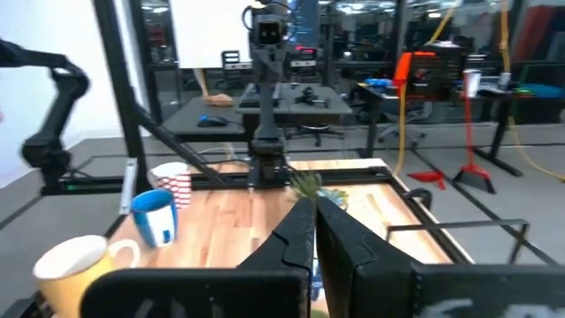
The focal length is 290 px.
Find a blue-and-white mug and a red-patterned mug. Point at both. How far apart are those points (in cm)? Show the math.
Blue-and-white mug: pixel (157, 224), depth ≈ 56.3 cm
Red-patterned mug: pixel (169, 175), depth ≈ 69.3 cm
Gap in the image plane ≈ 9.5 cm
Depth gap = 69.3 - 56.3 = 13.0 cm
Total distance = √(gap in the image plane² + depth gap²) = √(9.5² + 13.0²) = 16.1 cm
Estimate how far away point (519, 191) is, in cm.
252.4
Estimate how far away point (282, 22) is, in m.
0.527
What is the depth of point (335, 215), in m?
0.087
